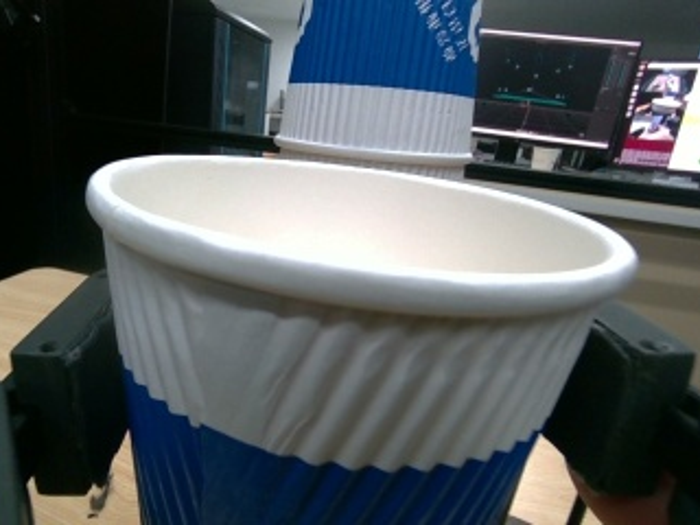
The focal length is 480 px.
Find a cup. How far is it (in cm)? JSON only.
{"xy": [381, 88], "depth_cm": 15.7}
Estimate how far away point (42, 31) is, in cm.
119.4
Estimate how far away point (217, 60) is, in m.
1.476
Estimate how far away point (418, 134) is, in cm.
16.0
